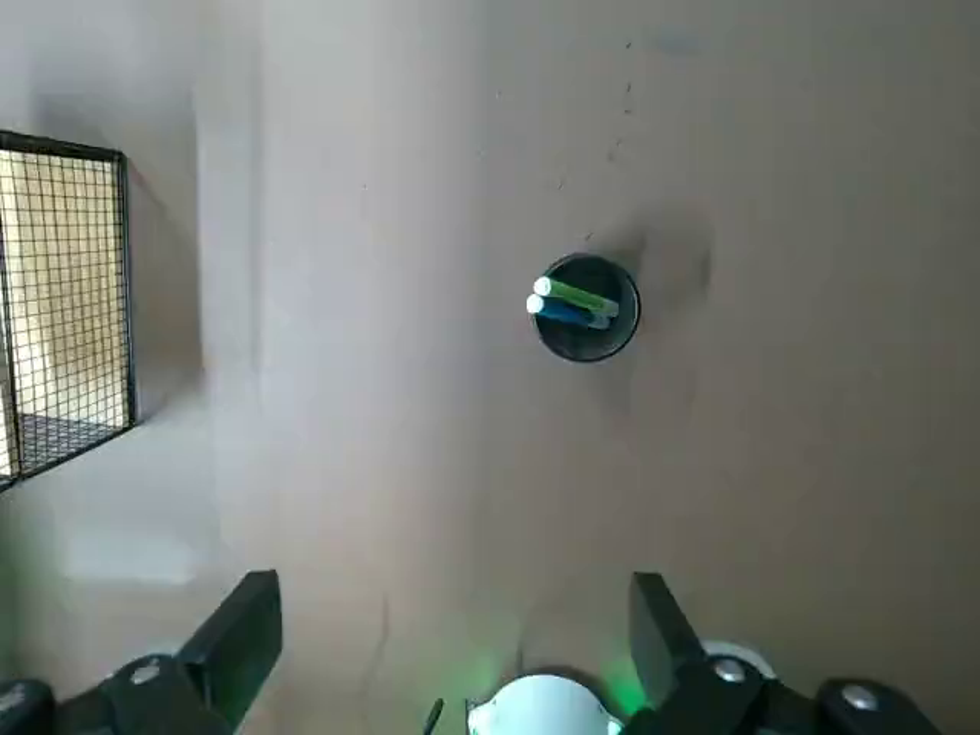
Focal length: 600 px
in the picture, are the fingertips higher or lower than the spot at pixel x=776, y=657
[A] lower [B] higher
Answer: [B]
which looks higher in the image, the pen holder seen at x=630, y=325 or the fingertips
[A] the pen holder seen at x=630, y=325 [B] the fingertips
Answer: [A]
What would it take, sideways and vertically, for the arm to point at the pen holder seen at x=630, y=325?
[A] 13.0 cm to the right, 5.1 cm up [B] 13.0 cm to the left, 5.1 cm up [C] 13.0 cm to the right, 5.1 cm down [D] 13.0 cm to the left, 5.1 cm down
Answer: [A]
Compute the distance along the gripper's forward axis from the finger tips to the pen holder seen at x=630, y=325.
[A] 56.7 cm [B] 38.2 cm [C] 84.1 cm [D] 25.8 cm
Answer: [B]
